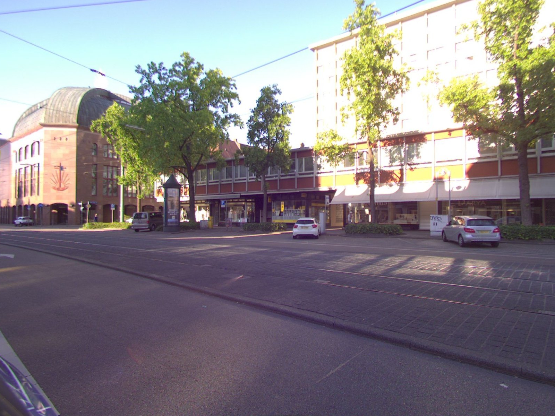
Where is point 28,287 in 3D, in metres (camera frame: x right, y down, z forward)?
(-5.02, 1.56, 7.18)

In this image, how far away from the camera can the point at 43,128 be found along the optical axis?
58.1 meters

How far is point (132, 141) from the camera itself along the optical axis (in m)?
41.5

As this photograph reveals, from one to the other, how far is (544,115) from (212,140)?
83.8 feet

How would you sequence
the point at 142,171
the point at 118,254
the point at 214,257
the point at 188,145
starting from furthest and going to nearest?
the point at 142,171 → the point at 188,145 → the point at 118,254 → the point at 214,257

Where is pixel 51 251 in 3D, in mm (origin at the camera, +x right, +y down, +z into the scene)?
(-8875, 1664, 13972)

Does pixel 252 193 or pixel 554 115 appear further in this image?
pixel 252 193

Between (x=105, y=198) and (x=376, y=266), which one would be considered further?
(x=105, y=198)

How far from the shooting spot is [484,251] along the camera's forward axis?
50.1 feet

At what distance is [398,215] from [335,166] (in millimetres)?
7747

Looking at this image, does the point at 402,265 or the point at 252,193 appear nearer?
the point at 402,265

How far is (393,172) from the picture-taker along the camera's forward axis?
94.5 ft

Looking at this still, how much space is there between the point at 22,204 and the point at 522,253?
251 feet

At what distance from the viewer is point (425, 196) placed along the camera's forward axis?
1034 inches

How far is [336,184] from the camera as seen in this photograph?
3236 centimetres

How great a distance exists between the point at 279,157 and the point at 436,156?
1422 centimetres

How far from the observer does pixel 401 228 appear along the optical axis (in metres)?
25.3

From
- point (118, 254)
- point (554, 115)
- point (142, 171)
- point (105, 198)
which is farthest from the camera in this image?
point (105, 198)

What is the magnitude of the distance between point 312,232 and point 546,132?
14.3m

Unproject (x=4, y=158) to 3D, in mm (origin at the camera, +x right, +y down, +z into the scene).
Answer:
(-59547, -10608, 77871)

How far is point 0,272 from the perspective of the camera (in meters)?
9.27

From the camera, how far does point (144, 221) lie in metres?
34.3

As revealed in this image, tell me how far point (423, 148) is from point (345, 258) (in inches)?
789
